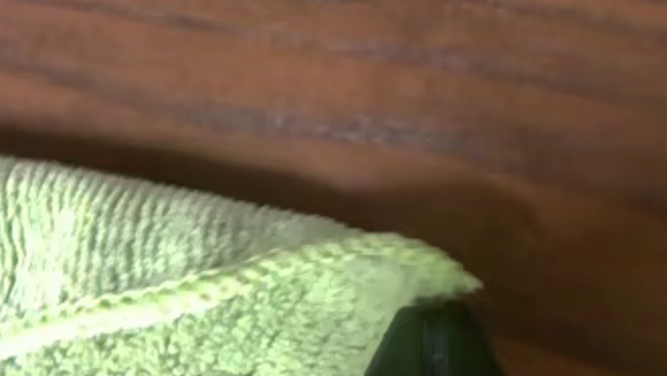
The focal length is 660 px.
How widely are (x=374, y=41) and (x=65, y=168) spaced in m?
0.06

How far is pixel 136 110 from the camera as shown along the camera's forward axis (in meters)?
0.12

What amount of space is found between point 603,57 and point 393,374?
62mm

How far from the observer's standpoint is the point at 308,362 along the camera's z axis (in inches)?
4.15

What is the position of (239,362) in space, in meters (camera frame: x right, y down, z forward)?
(-0.014, 0.027, 0.109)

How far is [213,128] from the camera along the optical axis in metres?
0.12

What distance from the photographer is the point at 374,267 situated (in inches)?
3.87

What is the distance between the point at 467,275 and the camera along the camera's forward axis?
0.10m

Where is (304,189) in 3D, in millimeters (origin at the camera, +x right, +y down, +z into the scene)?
(-5, 0, 114)

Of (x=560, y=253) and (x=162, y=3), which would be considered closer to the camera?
(x=560, y=253)

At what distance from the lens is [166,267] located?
0.11 m

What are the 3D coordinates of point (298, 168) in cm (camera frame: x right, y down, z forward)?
(-0.6, -0.3, 11.4)

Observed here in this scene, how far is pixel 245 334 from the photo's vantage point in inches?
4.23

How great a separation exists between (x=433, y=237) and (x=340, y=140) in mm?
23

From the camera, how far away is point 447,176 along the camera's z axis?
4.21 inches

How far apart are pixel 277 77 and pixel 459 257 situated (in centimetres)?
4.4

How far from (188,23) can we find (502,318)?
0.08 m

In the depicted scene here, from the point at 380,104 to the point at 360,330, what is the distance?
0.04 m

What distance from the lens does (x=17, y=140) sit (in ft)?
0.43

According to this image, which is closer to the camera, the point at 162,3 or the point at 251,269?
the point at 251,269
